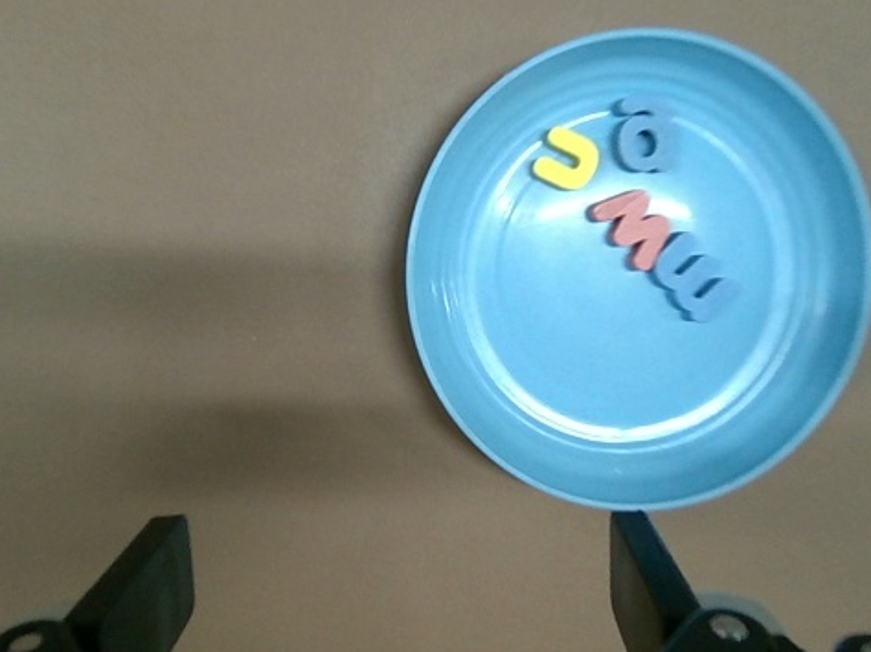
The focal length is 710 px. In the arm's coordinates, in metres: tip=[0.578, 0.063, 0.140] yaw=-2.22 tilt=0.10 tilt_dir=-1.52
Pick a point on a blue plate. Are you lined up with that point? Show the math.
Blue plate: pixel (638, 311)
Spot straight below the gripper: (394, 386)
Offset right in the image ≈ 0.107 m
Offset up in the image ≈ 0.030 m
Image right, in the arm's axes = (cos(yaw), sin(yaw)) = (cos(-2.22), sin(-2.22)) = (-0.605, -0.797)
Image up, in the arm's axes = (-sin(yaw), cos(yaw)) = (0.797, -0.605)
Move = offset right × image right + offset up × image up = 0.107 × (-0.605, -0.797) + 0.030 × (0.797, -0.605) = (-0.041, -0.103) m
Goal = tip + move = (0.578, 0.063) + (-0.041, -0.103) = (0.537, -0.040) m
Distance to move = √((-0.041)² + (-0.103)²) = 0.111 m
Lined up (within 0.02 m)? 0.111 ≥ 0.02, so no
